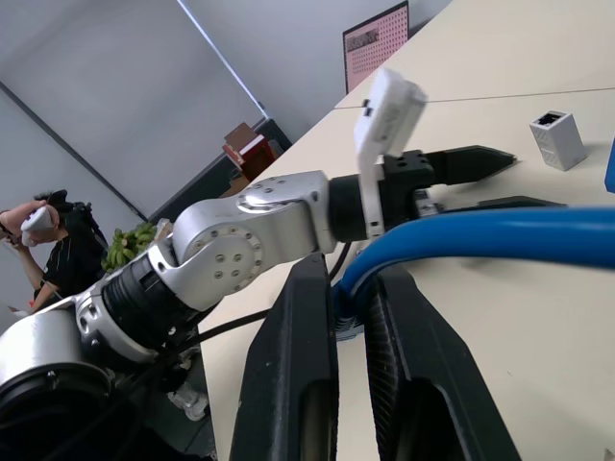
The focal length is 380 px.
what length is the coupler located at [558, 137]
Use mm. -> 40 mm
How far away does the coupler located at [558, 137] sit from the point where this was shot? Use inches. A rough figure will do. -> 9 in
